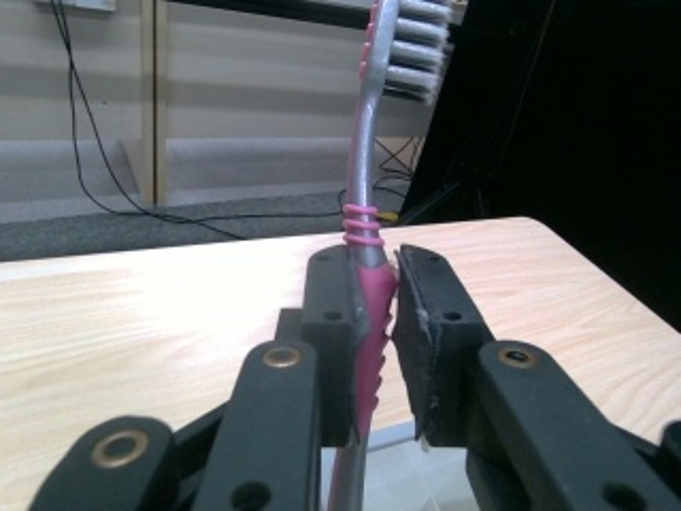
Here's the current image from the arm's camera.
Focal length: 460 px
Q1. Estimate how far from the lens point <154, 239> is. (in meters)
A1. 1.40

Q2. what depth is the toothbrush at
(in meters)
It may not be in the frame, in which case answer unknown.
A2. 0.10

